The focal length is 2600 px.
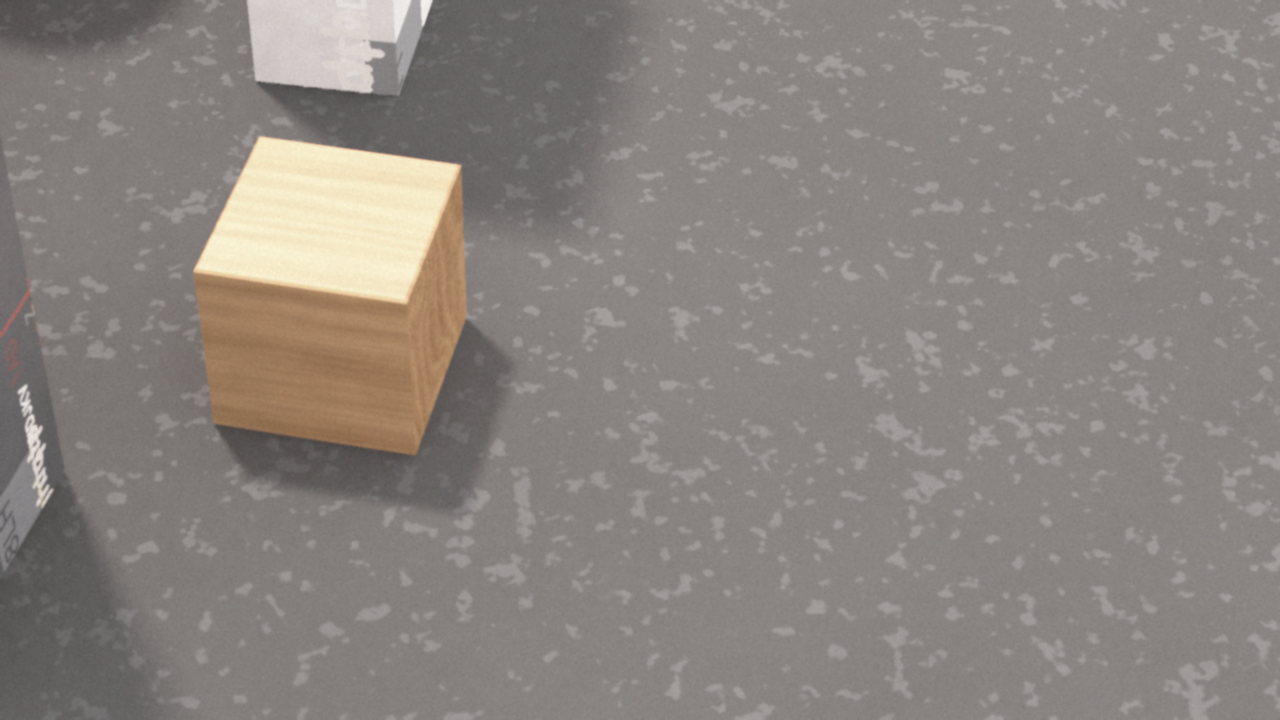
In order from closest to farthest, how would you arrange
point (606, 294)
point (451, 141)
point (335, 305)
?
point (335, 305)
point (606, 294)
point (451, 141)

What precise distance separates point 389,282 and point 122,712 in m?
0.10

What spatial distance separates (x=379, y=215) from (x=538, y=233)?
73mm

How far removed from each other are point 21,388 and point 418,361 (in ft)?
0.27

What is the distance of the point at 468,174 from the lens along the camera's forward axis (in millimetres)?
631

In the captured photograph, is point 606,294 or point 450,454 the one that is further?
point 606,294

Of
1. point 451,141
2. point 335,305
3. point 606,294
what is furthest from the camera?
point 451,141

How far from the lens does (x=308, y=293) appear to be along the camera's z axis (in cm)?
53.4

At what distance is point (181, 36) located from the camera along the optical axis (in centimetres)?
66.9

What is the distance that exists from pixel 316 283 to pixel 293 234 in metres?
0.02

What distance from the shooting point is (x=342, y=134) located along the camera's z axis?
641mm

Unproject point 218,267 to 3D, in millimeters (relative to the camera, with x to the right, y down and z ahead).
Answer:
(-87, -19, 536)

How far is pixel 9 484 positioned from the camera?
0.53 metres

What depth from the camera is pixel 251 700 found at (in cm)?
51.2

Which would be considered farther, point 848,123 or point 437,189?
point 848,123

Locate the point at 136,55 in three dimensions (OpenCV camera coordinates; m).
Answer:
(-0.128, -0.078, 0.663)

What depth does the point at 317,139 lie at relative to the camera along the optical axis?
2.098ft

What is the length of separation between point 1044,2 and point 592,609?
0.796 feet

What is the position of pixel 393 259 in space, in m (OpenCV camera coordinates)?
(-0.051, -0.021, 0.539)

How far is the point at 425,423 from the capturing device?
0.57 metres

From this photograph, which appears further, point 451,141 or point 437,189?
point 451,141

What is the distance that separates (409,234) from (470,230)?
0.07 meters

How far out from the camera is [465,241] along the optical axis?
613mm
